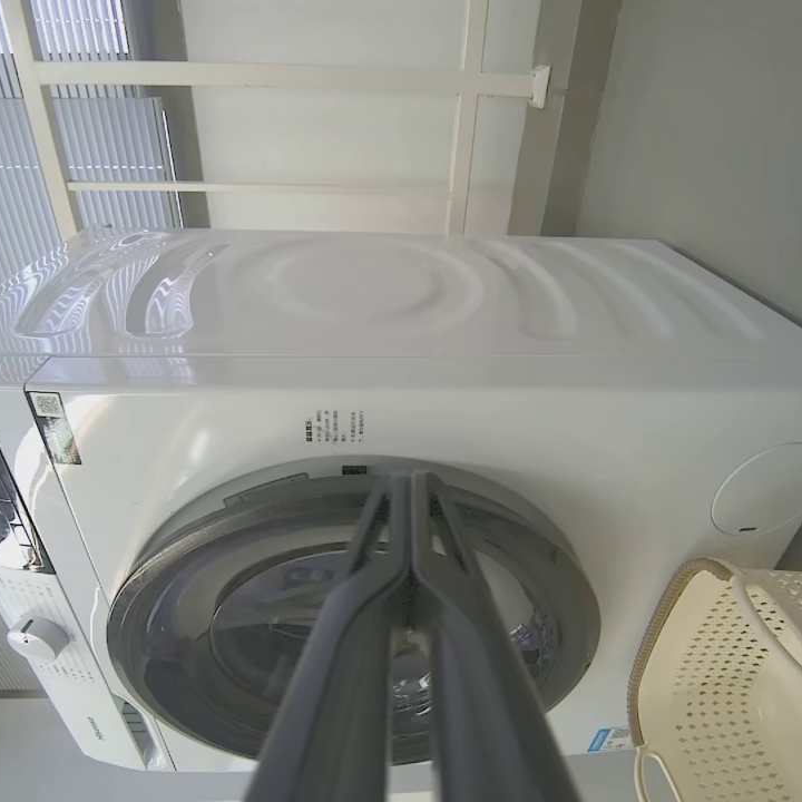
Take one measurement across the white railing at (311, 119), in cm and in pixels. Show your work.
Real size ~ 78.4 cm
Edge pixels: (29, 119), (476, 119)
Apparent size = 476 - 29 = 447 px
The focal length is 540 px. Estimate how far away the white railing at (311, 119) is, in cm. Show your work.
Distance = focal length * real size / apparent size = 540 * 78.4 / 447 = 94.7 cm
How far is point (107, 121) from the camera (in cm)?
101.2
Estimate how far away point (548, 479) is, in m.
0.452
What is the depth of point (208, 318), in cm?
48.4
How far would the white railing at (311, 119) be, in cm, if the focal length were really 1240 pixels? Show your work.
Distance = focal length * real size / apparent size = 1240 * 78.4 / 447 = 217.5 cm
